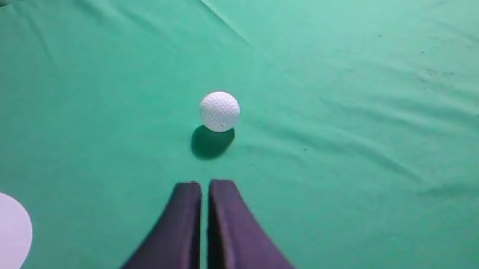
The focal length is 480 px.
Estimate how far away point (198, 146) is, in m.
0.47
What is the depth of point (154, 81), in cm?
54.9
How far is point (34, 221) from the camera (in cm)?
41.5
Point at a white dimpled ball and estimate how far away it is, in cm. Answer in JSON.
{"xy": [220, 110], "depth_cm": 44.6}
